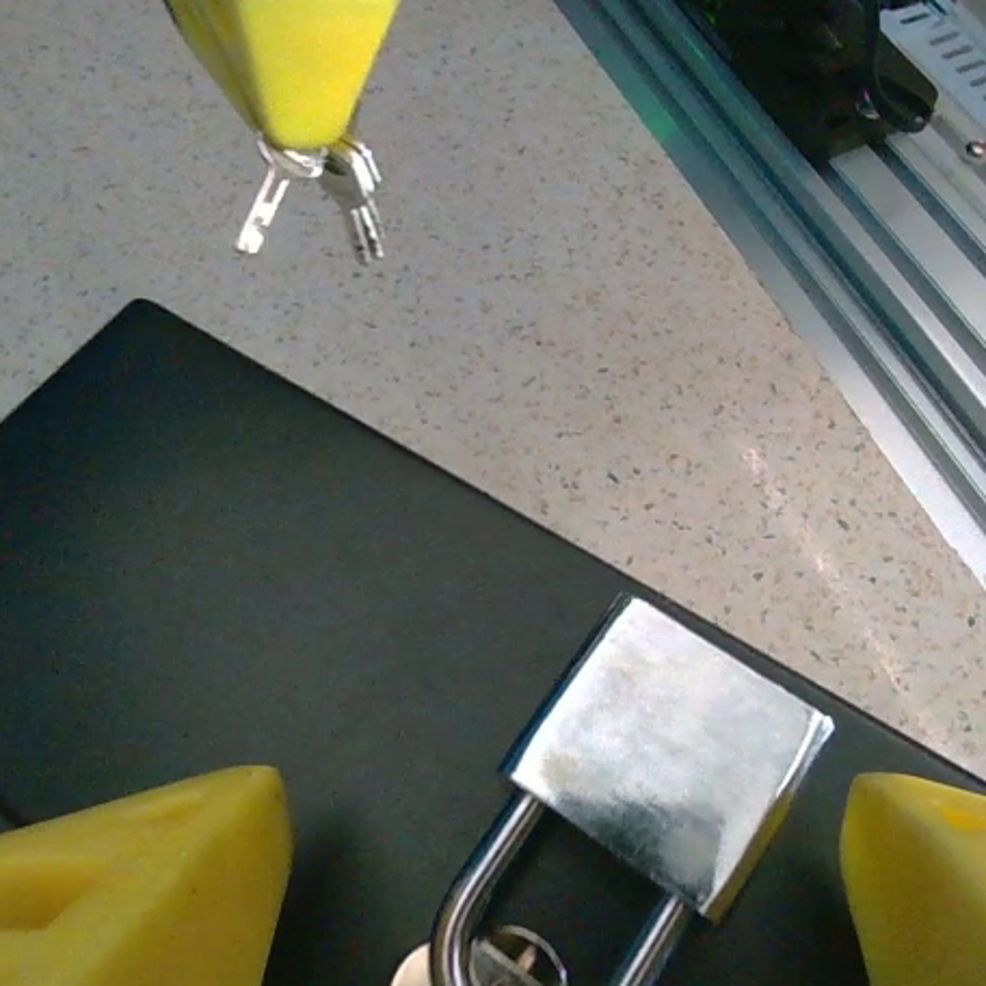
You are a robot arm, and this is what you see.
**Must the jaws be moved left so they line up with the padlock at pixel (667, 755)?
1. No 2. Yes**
1. No

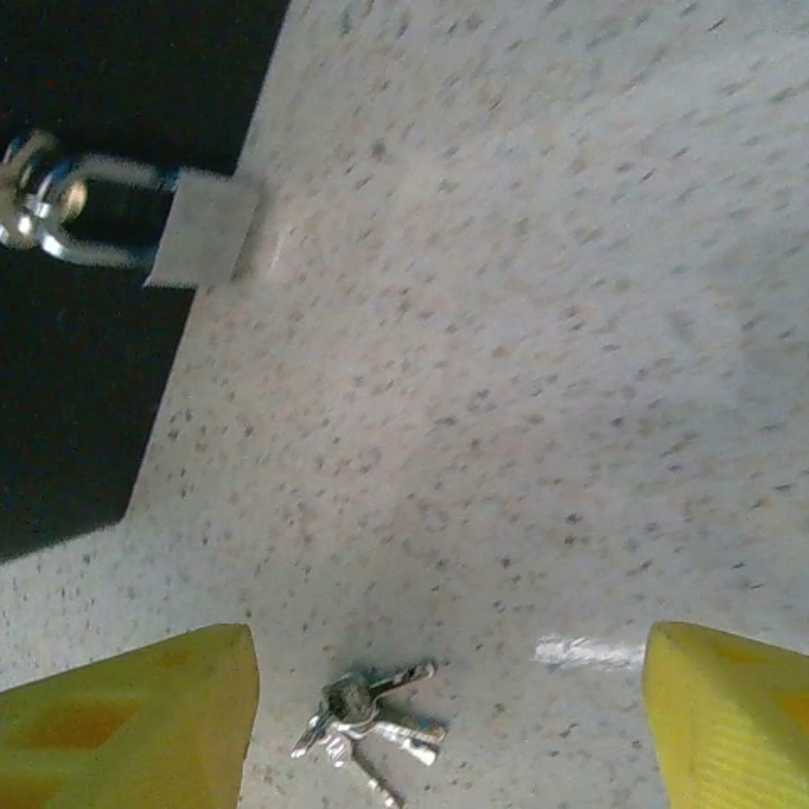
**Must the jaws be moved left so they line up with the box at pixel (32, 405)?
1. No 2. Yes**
2. Yes

